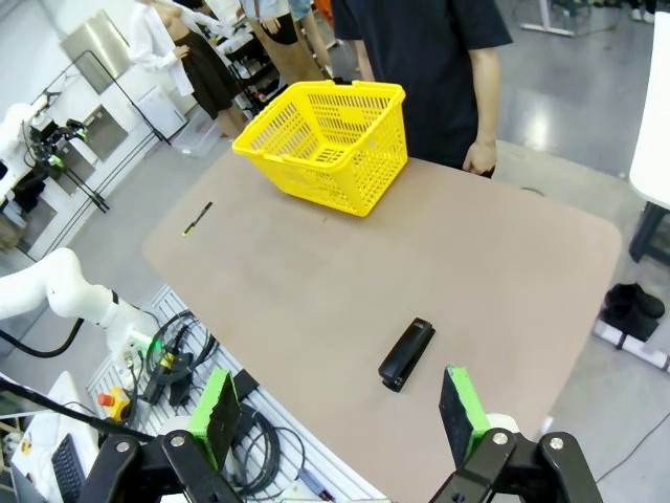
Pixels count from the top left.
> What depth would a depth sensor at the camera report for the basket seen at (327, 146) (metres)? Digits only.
0.99
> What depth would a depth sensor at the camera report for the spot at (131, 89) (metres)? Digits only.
3.77
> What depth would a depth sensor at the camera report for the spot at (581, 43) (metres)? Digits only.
2.28
